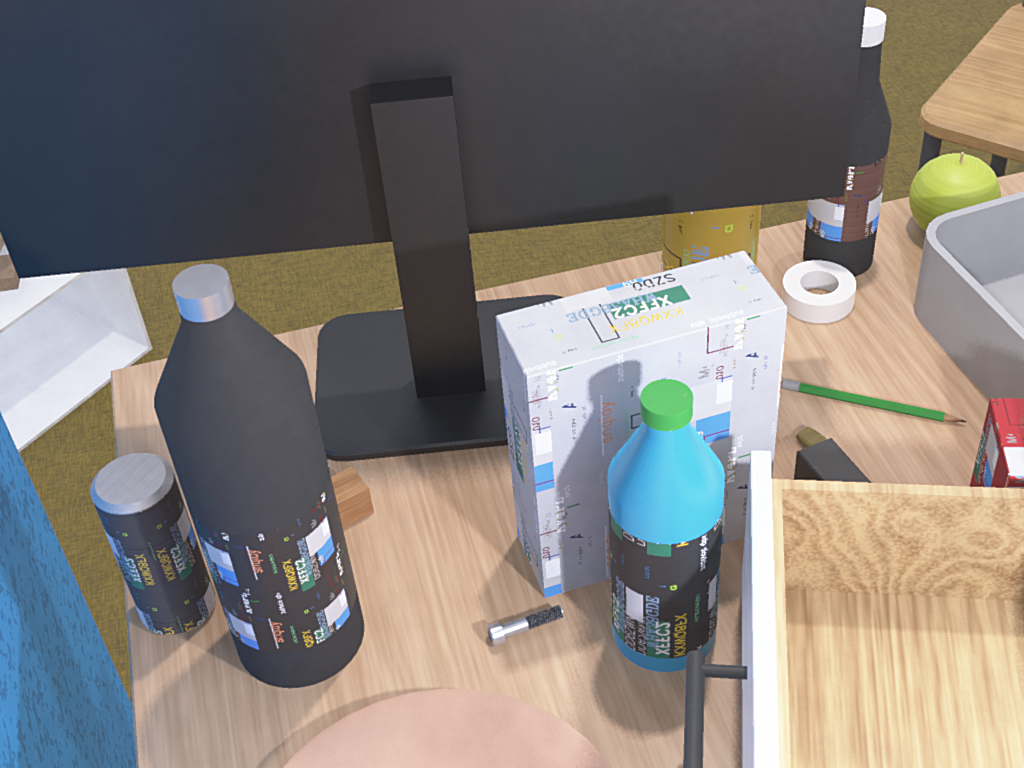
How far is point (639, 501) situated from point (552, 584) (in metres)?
0.166

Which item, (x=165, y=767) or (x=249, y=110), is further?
(x=249, y=110)

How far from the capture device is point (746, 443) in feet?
3.004

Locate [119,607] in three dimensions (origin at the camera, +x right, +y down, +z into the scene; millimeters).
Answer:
(-588, 335, 2068)

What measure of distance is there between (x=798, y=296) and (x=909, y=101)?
6.405ft

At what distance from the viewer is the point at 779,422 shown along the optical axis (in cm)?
106.5

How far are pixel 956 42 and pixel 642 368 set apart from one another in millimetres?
2539

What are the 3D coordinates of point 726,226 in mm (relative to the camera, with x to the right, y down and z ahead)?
(171, -126, 1101)

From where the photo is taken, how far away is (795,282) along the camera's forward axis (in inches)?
45.54

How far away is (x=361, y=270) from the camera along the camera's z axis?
2.627 meters

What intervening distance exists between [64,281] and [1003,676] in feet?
5.892

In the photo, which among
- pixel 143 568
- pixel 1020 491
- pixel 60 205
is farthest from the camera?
pixel 60 205

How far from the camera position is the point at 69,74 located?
35.94 inches

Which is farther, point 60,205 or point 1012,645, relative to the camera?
point 60,205

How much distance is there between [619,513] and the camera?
0.822 meters

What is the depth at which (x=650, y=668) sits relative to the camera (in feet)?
2.971

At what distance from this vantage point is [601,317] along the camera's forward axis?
848 millimetres
